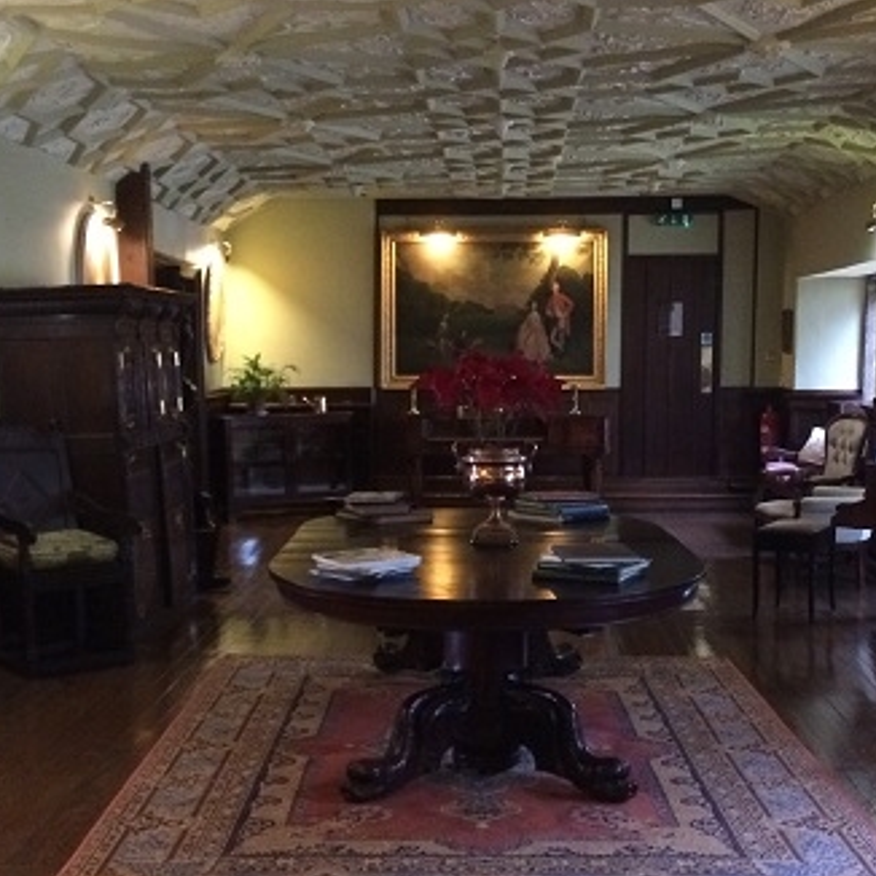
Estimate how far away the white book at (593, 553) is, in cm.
436.3
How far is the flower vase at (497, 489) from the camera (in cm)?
460.2
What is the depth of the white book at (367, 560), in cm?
413.3
